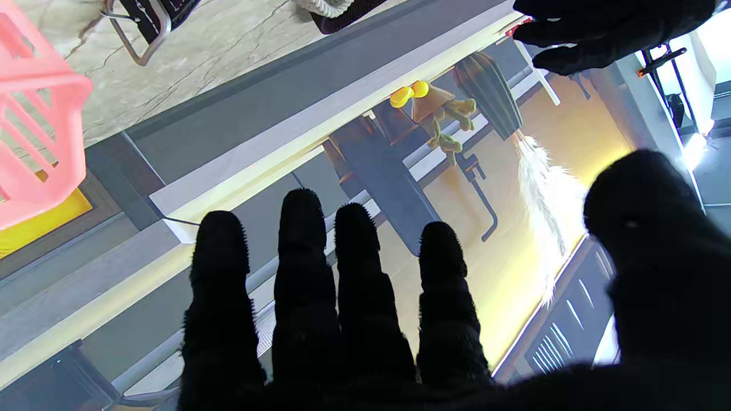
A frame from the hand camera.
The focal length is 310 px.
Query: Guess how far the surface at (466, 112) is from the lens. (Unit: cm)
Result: 61.6
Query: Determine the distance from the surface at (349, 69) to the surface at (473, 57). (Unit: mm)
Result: 291
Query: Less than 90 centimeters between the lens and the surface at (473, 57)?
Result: yes
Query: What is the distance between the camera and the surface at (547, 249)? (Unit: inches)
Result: 25.5
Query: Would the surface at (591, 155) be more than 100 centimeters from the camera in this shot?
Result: no
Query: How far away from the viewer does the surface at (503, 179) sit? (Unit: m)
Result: 0.628
